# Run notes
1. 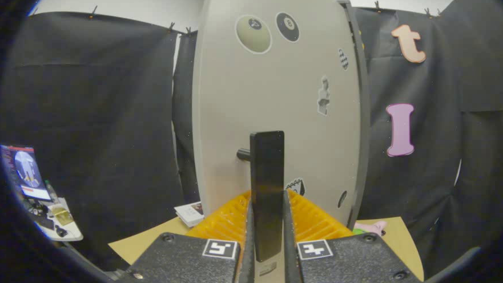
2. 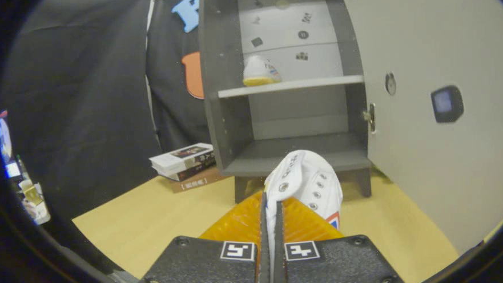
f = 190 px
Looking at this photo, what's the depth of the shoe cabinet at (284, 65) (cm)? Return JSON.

{"answer_cm": 57.4}

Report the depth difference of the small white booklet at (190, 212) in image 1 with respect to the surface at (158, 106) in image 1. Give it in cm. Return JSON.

{"answer_cm": -31.6}

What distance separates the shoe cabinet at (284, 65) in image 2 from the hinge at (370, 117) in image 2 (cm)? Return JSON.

{"answer_cm": 38.0}

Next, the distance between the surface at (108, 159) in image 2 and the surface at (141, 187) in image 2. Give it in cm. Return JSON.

{"answer_cm": 38.4}

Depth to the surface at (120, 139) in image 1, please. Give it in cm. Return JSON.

{"answer_cm": 90.7}

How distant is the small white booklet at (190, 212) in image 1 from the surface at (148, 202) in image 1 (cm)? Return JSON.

{"answer_cm": 48.4}

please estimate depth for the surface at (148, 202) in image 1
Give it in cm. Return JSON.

{"answer_cm": 103.0}

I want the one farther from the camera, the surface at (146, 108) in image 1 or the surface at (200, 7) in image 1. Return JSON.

{"answer": "surface at (200, 7) in image 1"}

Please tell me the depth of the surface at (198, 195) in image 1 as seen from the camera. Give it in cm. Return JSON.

{"answer_cm": 119.3}

